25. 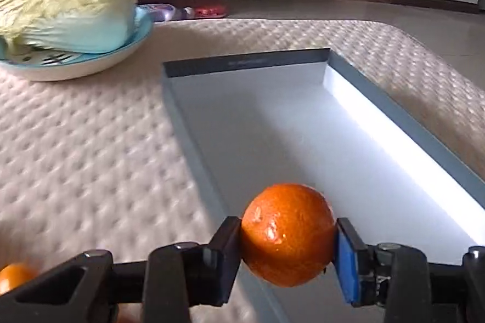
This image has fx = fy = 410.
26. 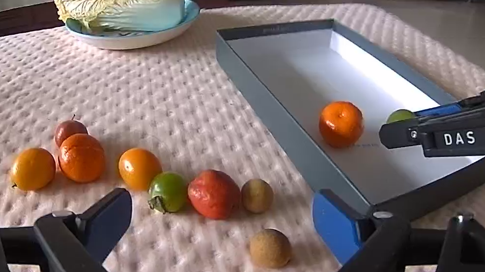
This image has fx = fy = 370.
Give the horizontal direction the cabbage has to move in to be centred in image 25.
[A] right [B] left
A

